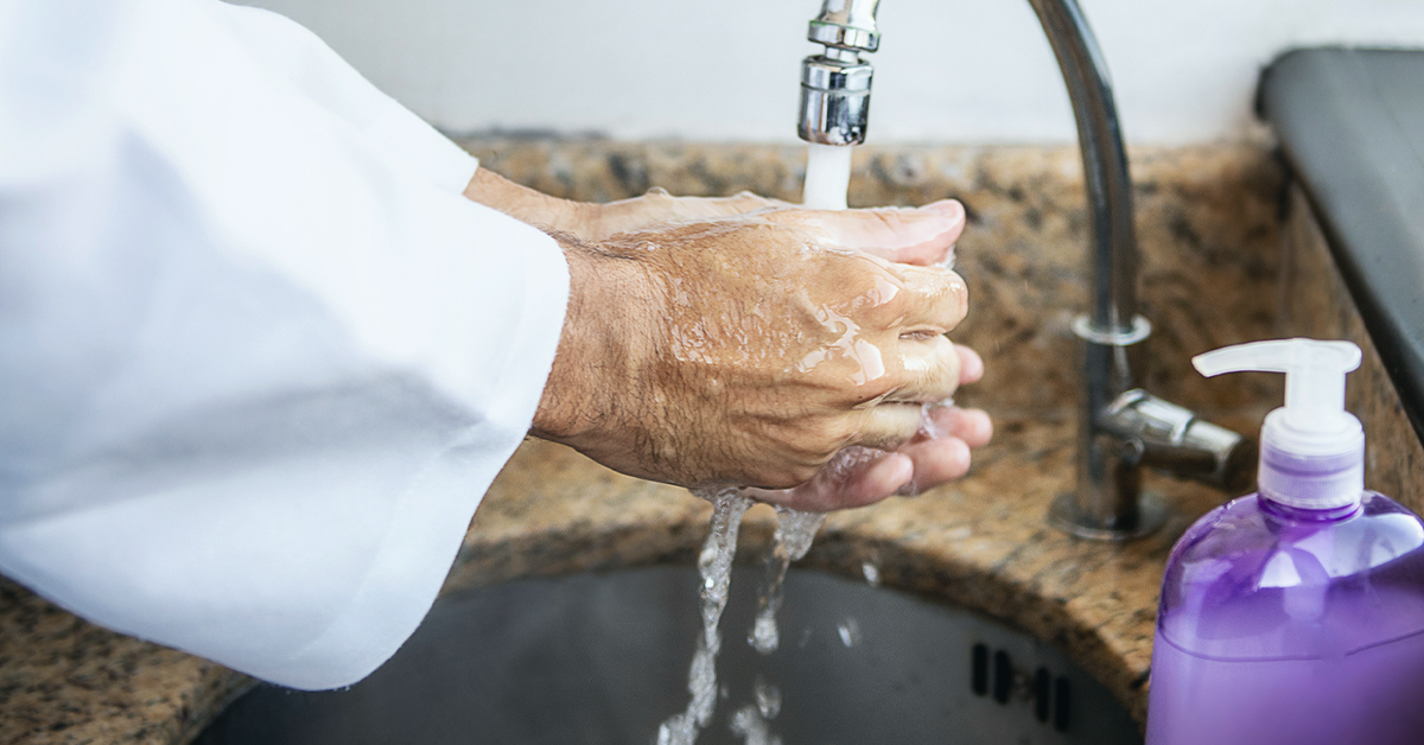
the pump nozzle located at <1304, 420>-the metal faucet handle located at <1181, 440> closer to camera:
The pump nozzle.
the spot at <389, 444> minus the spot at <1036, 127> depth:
-288 millimeters.
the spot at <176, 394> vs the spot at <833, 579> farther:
The spot at <833, 579>.
